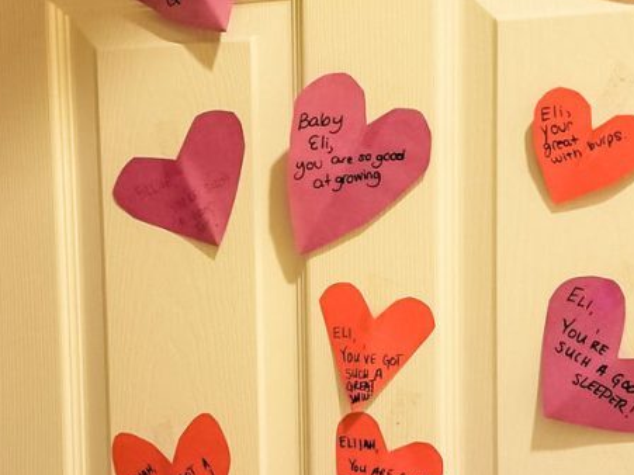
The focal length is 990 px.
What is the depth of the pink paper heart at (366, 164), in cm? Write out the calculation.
Edges: (337, 72), (337, 244)
Physical size ≈ 14.5 cm
Size in the image = 244 - 72 = 172 px
Distance from the camera = focal length * physical size / size in the image = 990 * 14.5 / 172 = 83.5 cm
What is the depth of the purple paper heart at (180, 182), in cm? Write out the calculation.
Edges: (227, 111), (184, 239)
Physical size ≈ 12.1 cm
Size in the image = sqrt((227 - 184)^2 + (239 - 111)^2) = 135 px
Distance from the camera = focal length * physical size / size in the image = 990 * 12.1 / 135 = 88.7 cm
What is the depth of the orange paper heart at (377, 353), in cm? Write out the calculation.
Edges: (353, 285), (353, 407)
Physical size ≈ 10.4 cm
Size in the image = 407 - 285 = 122 px
Distance from the camera = focal length * physical size / size in the image = 990 * 10.4 / 122 = 84.4 cm
